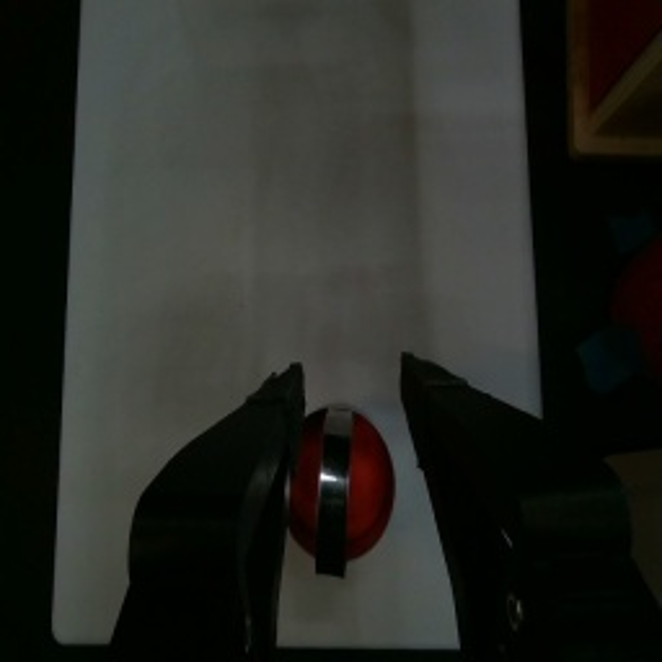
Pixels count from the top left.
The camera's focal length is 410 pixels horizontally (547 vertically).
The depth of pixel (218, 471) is 8.1 centimetres.
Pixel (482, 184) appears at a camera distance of 21.3 centimetres.
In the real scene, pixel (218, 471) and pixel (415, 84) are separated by 19.8 centimetres, point to point.
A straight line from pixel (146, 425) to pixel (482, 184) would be 19.9 centimetres long.
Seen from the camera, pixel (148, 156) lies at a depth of 22.2 centimetres.
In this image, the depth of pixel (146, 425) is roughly 20.7 centimetres.
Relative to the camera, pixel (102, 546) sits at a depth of 20.2 centimetres.
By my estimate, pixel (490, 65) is 21.9 centimetres from the camera.
